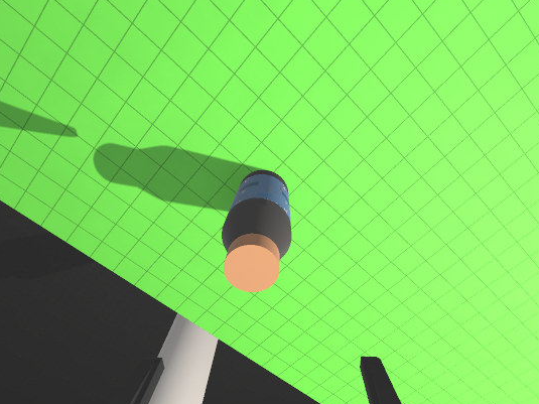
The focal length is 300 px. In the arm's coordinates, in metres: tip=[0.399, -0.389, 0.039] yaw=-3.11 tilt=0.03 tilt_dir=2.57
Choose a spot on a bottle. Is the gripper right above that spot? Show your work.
Bottle: pixel (257, 232)
Where the gripper would land: (268, 262)
Error right in the picture ≈ -0.007 m
Error up in the picture ≈ 0.009 m
Picture right, in the arm's axes = (cos(yaw), sin(yaw)) = (cos(-3.11), sin(-3.11)) = (-1.000, -0.032)
Picture up, in the arm's axes = (-sin(yaw), cos(yaw)) = (0.032, -1.000)
Move = error right × picture right + error up × picture up = -0.007 × (-1.000, -0.032) + 0.009 × (0.032, -1.000) = (0.007, -0.009) m
Target = tip + move = (0.399, -0.389) + (0.007, -0.009) = (0.406, -0.398) m
Distance to move = √(0.007² + (-0.009)²) = 0.011 m
Lined up (within 0.02 m)? 0.011 < 0.02, so yes
